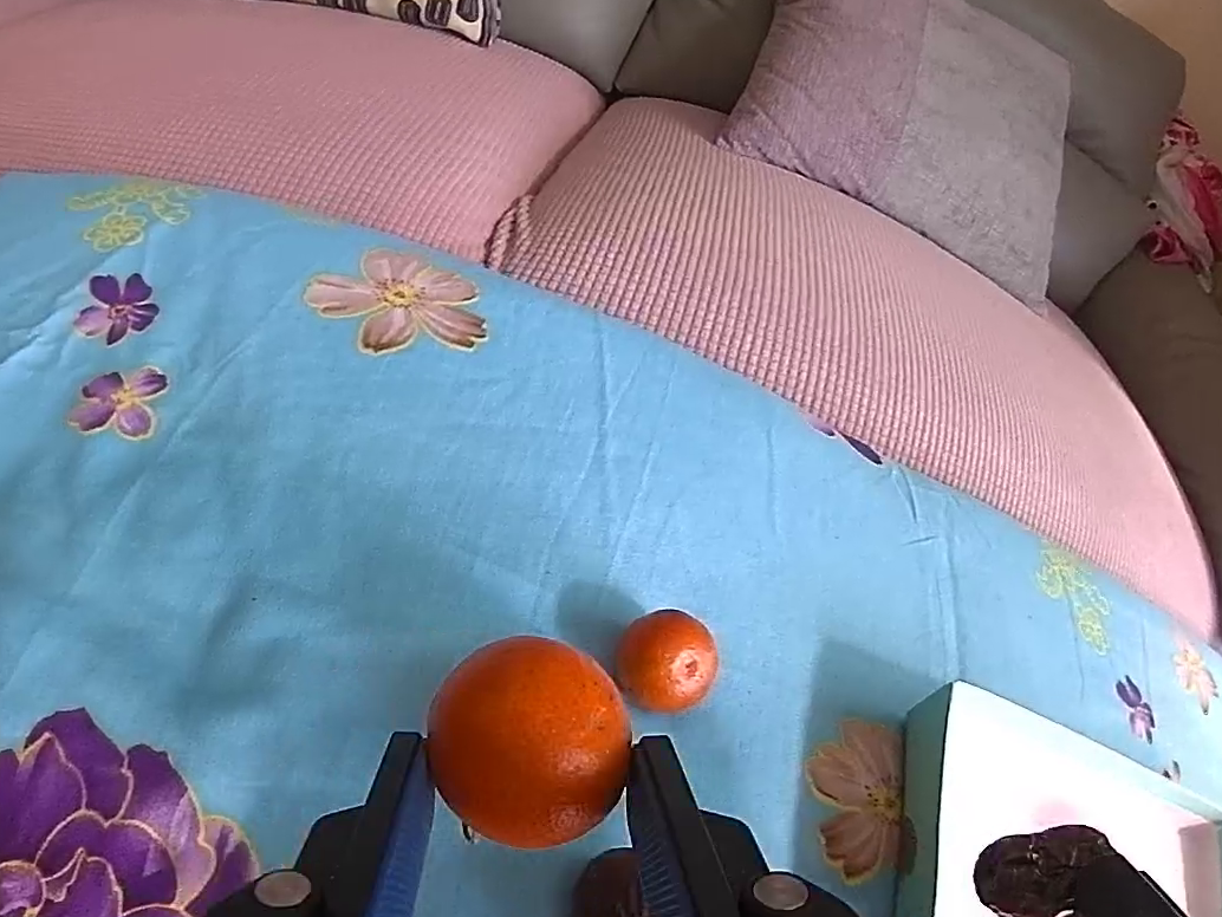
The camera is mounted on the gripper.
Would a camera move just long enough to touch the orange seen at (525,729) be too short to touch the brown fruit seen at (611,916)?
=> Yes
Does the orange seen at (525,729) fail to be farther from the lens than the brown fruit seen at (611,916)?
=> Yes
